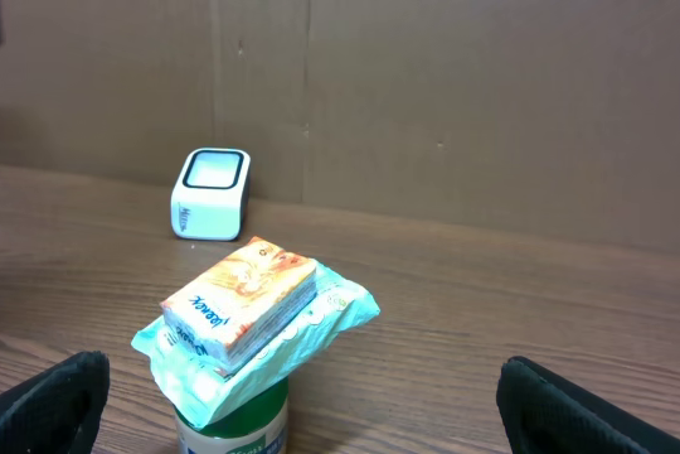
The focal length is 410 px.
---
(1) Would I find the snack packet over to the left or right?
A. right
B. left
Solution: B.
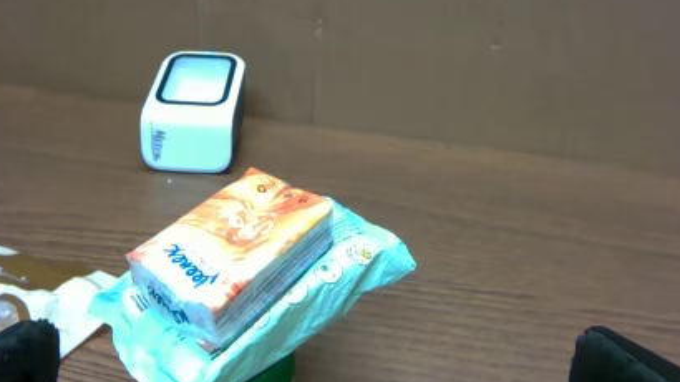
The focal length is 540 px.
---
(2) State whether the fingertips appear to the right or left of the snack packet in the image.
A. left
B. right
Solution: B.
